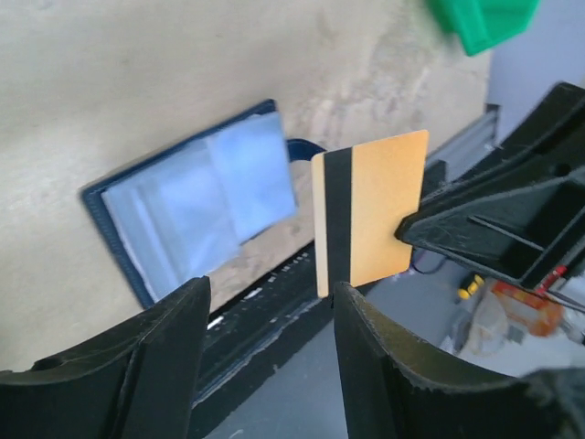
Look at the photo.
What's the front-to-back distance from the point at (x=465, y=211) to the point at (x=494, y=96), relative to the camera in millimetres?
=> 466 millimetres
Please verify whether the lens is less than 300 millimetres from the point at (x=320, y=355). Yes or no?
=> no
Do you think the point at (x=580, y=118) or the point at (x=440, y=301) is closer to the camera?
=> the point at (x=580, y=118)
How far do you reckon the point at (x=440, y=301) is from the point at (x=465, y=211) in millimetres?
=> 588 millimetres
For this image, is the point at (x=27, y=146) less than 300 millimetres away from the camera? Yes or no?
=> yes
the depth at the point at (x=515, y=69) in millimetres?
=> 611 millimetres
